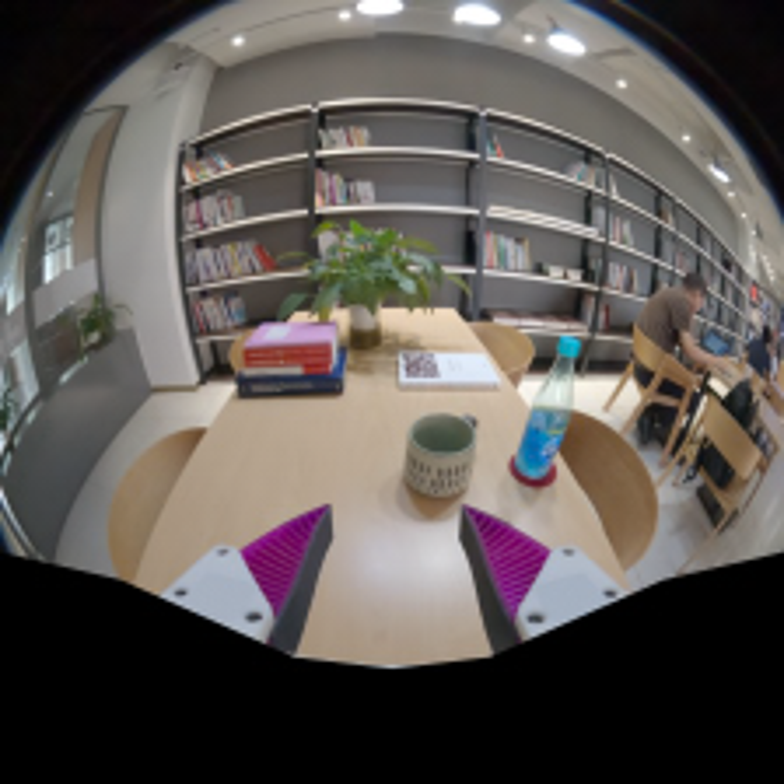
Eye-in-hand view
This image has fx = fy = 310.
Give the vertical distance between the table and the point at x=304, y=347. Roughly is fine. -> 4 inches
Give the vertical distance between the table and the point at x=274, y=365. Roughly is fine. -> 3 inches
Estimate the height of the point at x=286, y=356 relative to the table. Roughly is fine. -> 4 inches
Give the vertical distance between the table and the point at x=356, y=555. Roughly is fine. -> 0 inches
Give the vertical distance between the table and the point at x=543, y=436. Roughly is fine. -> 4 inches
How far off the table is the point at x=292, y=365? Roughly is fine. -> 3 inches
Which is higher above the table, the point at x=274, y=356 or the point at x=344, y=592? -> the point at x=274, y=356
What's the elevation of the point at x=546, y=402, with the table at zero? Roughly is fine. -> 6 inches
